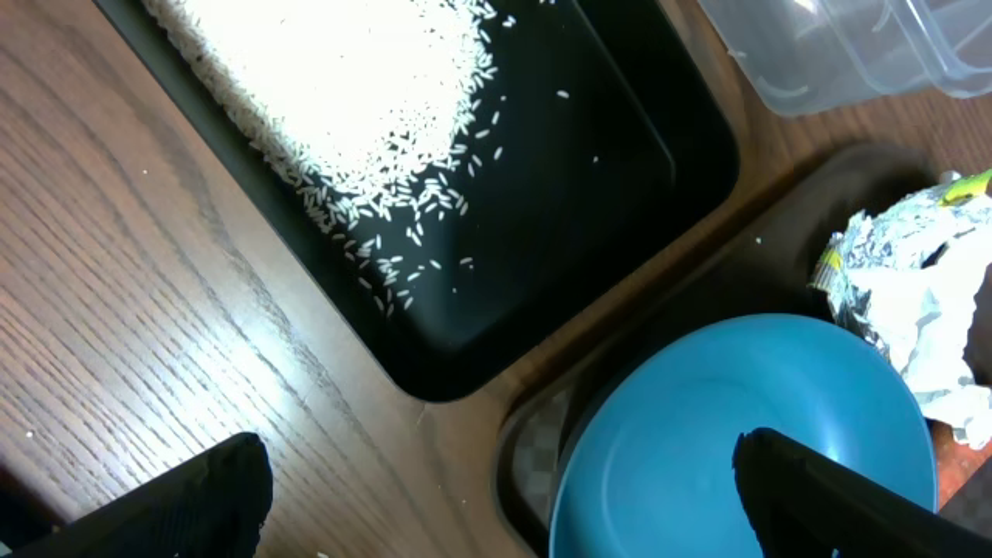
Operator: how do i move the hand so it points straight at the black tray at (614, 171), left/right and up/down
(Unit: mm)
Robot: 59 mm right, then 9 mm up
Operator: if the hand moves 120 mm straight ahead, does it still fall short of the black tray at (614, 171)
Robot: yes
